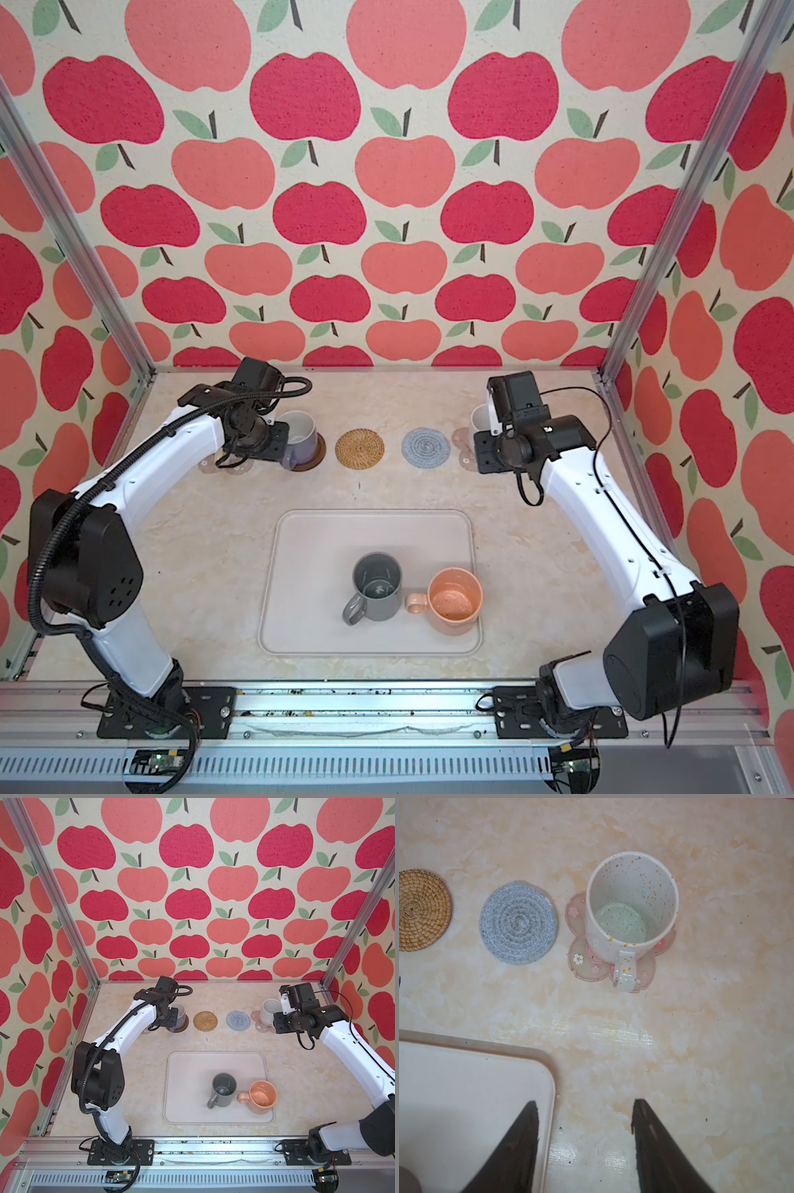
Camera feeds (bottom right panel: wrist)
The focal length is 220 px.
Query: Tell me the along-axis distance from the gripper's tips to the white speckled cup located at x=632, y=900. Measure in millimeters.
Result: Roughly 243 millimeters.
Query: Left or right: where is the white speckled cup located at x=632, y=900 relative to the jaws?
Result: Right, as far as I can tell.
